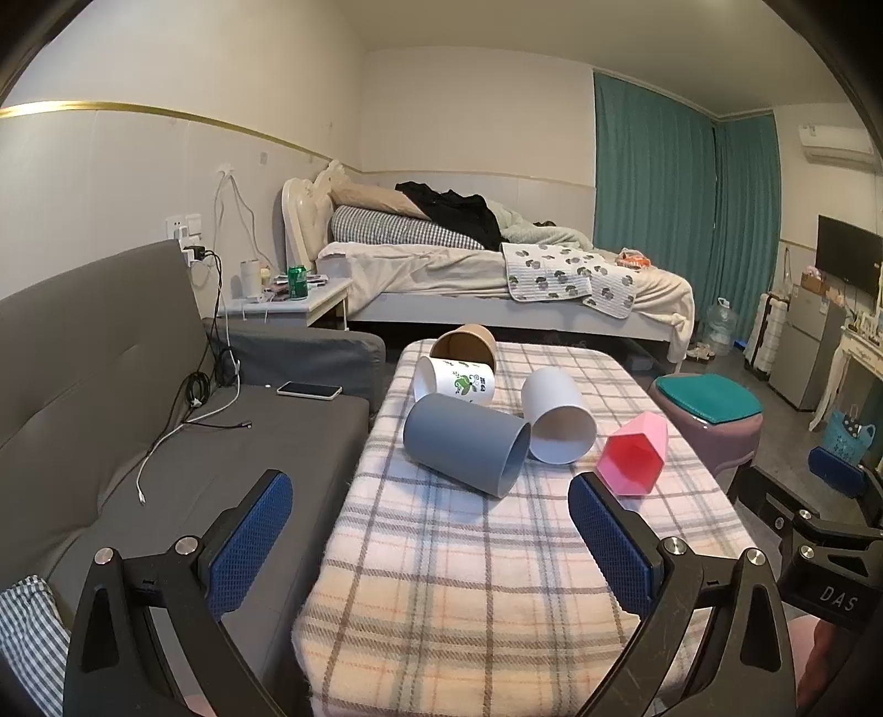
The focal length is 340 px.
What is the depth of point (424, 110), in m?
2.301
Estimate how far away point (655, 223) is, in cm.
254.9
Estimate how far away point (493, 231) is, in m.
1.667
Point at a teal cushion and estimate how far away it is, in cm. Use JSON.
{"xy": [709, 396], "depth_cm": 53.4}
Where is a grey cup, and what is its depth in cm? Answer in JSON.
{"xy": [473, 444], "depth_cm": 26.8}
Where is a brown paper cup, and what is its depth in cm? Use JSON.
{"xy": [473, 344], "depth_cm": 43.9}
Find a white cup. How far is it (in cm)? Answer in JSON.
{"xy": [458, 379], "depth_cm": 37.9}
